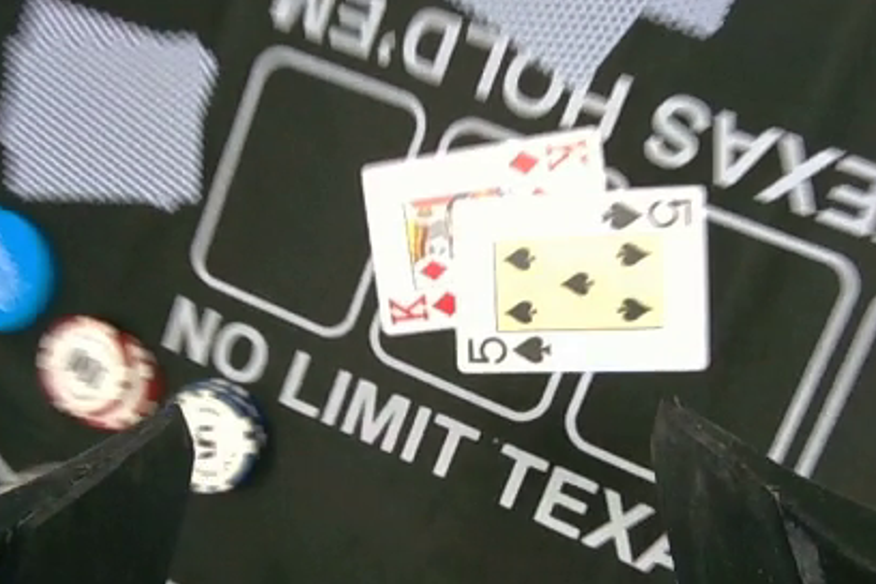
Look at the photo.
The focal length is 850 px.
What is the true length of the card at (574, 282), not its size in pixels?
Around 8.8cm, longest side.

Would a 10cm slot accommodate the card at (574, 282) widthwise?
yes

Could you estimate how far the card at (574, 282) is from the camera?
Maybe 29.8cm.

